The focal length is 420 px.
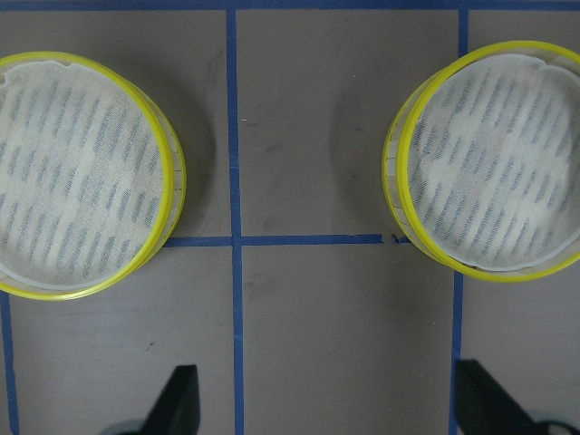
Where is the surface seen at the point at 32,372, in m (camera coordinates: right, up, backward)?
(-0.281, -0.169, -0.444)

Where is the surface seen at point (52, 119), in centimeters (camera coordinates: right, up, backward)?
(-23.0, 9.0, -39.5)

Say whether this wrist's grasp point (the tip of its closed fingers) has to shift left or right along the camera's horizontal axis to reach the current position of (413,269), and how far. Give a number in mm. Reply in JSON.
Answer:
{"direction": "right", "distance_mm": 115}

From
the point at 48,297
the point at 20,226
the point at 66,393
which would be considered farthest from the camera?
the point at 66,393

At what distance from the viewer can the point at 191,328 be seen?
445 millimetres

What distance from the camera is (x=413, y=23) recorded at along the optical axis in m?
0.42

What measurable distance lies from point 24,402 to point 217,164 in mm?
330

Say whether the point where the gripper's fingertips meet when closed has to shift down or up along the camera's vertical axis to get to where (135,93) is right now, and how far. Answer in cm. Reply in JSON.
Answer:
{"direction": "up", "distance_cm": 16.4}

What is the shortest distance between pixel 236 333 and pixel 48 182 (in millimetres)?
240

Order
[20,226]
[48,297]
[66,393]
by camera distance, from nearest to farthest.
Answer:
[48,297]
[20,226]
[66,393]

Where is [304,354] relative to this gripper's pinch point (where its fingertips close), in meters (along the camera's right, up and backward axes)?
(-0.001, -0.091, -0.292)

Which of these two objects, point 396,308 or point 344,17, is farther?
point 396,308

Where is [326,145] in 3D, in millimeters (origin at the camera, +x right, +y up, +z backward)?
(32, 71, -432)

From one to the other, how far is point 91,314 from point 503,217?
1.432 feet

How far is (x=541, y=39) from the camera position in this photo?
42.9 centimetres

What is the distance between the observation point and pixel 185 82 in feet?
1.38

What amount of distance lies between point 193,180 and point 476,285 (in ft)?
1.05

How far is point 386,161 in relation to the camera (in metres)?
0.42

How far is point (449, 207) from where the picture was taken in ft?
1.37

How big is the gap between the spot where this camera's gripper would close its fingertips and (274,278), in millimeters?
285

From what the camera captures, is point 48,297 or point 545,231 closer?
point 48,297

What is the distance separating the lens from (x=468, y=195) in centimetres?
41.7

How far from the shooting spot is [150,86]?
420 mm

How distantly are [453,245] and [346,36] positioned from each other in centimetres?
23.5

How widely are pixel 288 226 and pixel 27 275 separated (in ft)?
0.84

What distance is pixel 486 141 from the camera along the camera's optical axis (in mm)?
413

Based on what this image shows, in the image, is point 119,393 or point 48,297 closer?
point 48,297
